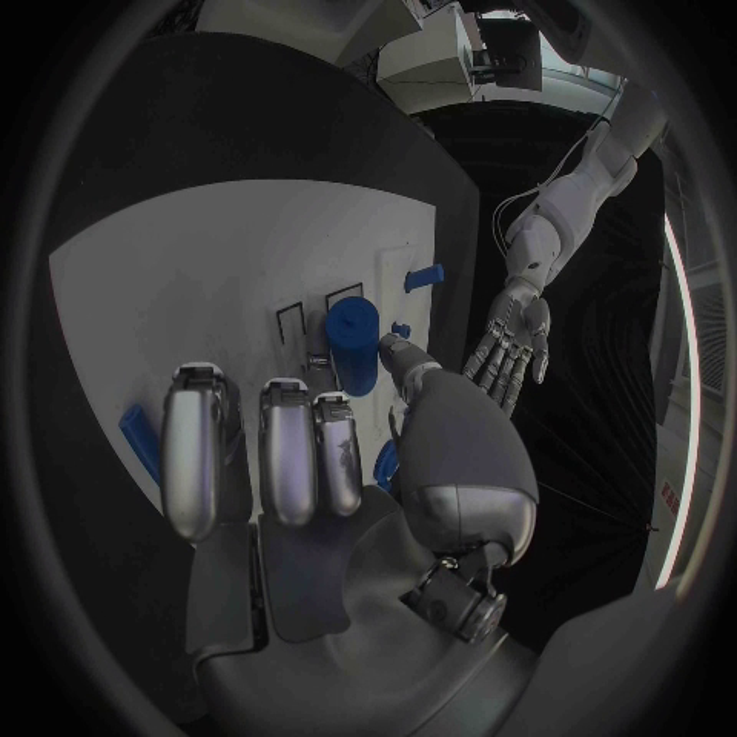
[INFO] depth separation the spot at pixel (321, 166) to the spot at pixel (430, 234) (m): 0.156
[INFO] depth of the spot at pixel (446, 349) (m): 0.463
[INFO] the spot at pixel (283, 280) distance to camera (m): 0.130
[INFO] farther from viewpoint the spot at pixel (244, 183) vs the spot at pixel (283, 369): spot at pixel (283, 369)
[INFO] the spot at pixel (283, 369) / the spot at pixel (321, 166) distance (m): 0.127
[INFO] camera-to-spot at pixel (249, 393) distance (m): 0.127
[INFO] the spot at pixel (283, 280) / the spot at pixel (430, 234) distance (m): 0.248
